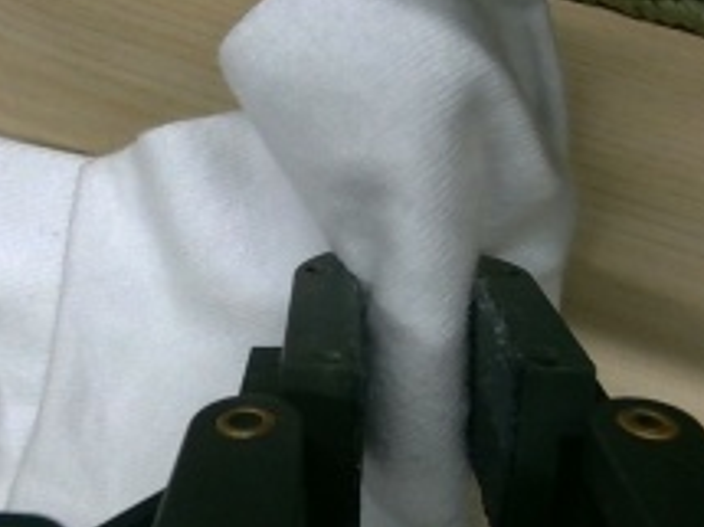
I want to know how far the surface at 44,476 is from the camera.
111 millimeters
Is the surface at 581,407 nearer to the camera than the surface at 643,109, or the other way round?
The surface at 581,407
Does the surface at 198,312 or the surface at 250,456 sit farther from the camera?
The surface at 198,312
